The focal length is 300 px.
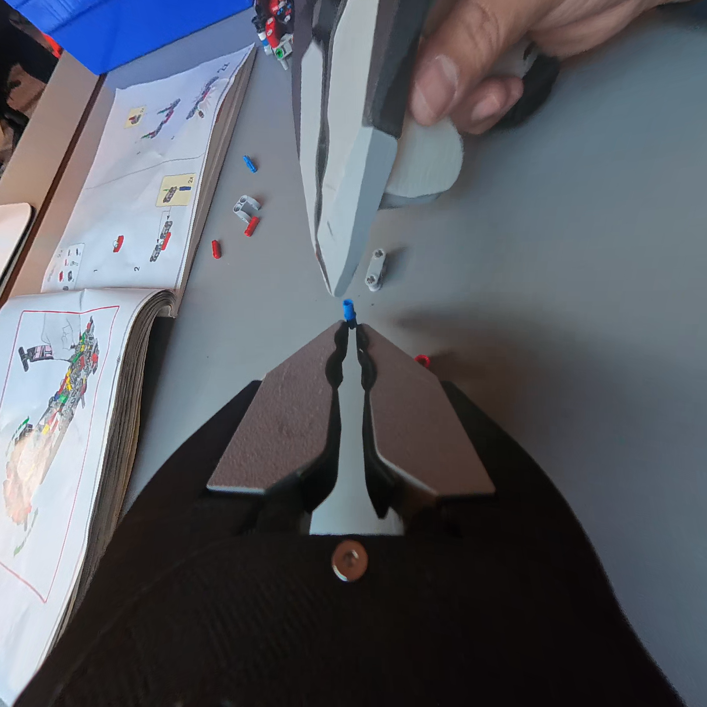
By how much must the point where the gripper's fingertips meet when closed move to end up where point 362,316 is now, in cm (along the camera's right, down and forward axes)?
(0.5, -0.6, 1.7)

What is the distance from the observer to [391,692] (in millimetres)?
38

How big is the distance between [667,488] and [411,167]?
6.02 inches

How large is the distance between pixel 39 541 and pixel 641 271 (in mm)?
375

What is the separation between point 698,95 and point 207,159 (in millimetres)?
304

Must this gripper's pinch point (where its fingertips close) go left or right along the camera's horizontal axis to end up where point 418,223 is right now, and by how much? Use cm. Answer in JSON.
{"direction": "right", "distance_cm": 3.8}

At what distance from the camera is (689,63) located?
0.142 m

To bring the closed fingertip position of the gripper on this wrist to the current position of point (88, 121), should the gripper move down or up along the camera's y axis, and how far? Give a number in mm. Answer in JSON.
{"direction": "up", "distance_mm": 276}

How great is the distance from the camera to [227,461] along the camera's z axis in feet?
0.231

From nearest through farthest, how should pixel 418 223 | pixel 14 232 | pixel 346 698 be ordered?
pixel 346 698
pixel 418 223
pixel 14 232

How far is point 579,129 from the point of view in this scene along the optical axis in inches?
6.01

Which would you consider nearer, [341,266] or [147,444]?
[341,266]

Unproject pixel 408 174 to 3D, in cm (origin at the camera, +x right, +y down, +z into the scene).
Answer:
(2.2, -7.2, 11.9)

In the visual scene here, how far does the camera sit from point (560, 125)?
157 mm

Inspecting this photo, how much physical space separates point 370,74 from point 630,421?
15.4 cm

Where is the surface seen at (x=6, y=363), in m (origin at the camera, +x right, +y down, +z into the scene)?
(-0.296, 0.008, 0.254)

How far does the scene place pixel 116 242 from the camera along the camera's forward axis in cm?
26.2

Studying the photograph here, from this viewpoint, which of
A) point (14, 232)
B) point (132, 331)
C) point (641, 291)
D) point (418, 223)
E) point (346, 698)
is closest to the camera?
point (346, 698)

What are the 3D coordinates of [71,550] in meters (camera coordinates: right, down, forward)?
(-0.169, 0.118, 0.178)

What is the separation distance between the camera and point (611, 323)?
12.6 cm

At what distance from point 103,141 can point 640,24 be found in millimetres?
465

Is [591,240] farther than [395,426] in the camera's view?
Yes

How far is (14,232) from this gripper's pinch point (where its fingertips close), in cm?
47.1

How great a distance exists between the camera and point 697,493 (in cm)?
10.4

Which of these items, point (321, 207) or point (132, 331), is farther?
point (132, 331)

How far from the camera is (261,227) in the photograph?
0.215m

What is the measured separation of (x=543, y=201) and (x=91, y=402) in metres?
0.299
